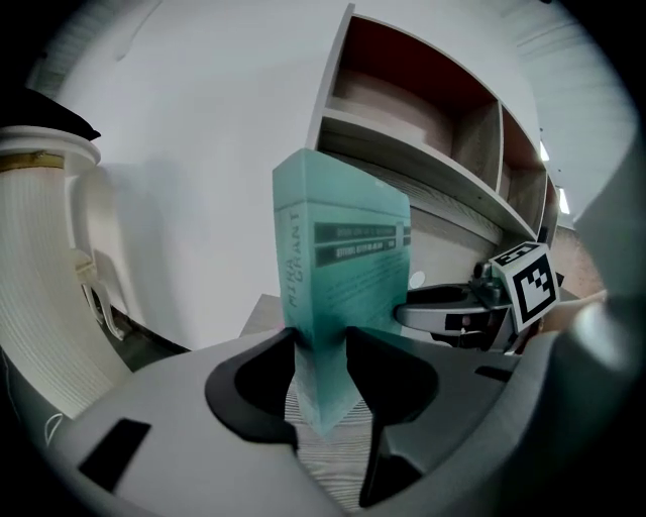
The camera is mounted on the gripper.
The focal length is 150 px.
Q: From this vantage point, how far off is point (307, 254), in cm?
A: I'd estimate 7.9 cm.
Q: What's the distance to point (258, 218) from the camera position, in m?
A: Somewhere near 0.296 m.
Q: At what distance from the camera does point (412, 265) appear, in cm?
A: Roughly 34.1 cm.
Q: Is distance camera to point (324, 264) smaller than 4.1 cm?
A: No.
